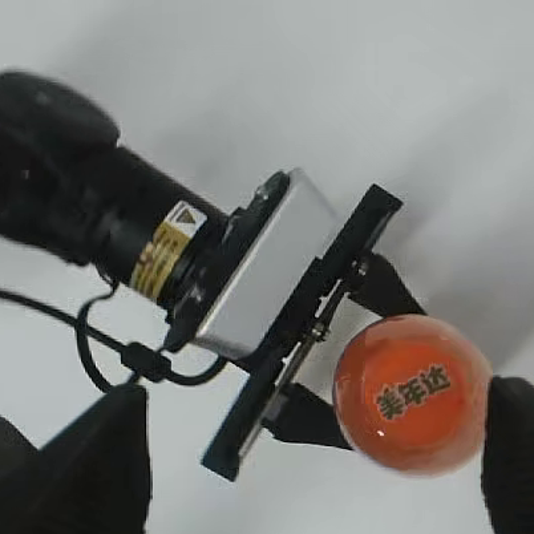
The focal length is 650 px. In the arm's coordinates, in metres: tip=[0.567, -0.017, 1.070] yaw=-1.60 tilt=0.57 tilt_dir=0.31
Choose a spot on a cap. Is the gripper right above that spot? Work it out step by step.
Cap: at (412, 393)
Spot straight below the gripper: (364, 408)
Gap right in the image: about 0.014 m
Gap up in the image: about 0.003 m
Image right, in the arm's axes = (cos(yaw), sin(yaw)) = (cos(-1.60), sin(-1.60)) = (-0.029, -1.000)
Image up, in the arm's axes = (-sin(yaw), cos(yaw)) = (1.000, -0.029)
Move = gap right * image right + gap up * image up = 0.014 * (-0.029, -1.000) + 0.003 * (1.000, -0.029) = (0.003, -0.014) m
Goal = tip + move = (0.567, -0.017) + (0.003, -0.014) = (0.570, -0.031) m
Length of the move = sqrt(0.003^2 + (-0.014)^2) = 0.014 m
Lined up (within 0.02 m)? 0.014 < 0.02, so yes
